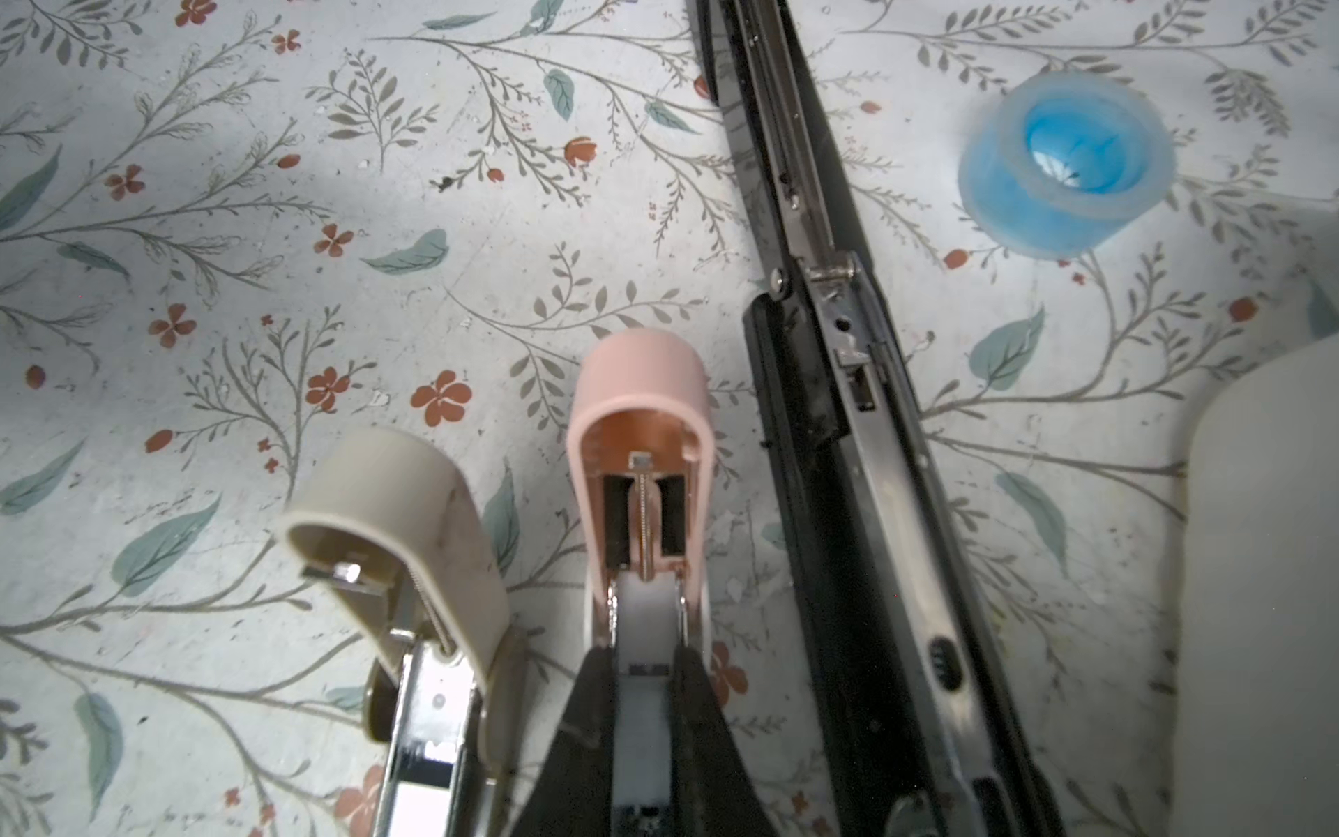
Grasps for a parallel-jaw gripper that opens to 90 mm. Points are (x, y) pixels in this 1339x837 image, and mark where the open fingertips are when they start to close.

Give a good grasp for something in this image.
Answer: [[953, 111], [1149, 257]]

